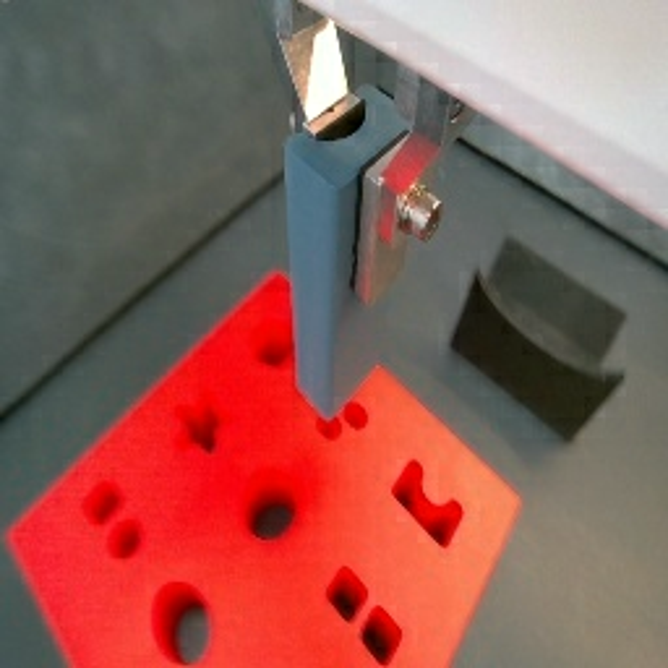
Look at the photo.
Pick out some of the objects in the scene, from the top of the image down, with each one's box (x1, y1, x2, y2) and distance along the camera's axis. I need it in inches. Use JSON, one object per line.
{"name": "black curved block", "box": [451, 240, 624, 438], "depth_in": 15.4}
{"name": "red board with holes", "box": [10, 277, 519, 668], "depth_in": 9.9}

